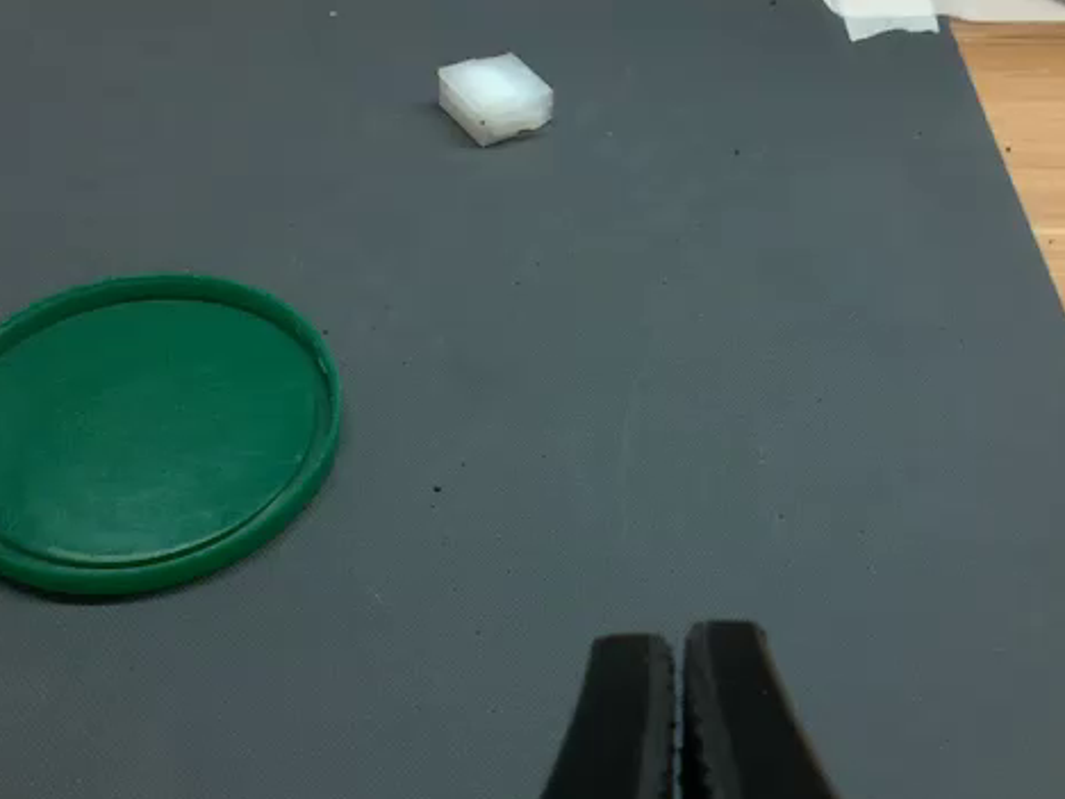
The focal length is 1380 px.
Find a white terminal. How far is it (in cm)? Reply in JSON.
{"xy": [494, 94], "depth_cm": 37.3}
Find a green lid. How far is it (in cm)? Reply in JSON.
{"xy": [130, 429], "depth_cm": 29.5}
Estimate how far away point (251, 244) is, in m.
0.343
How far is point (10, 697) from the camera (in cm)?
25.5
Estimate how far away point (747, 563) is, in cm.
28.3
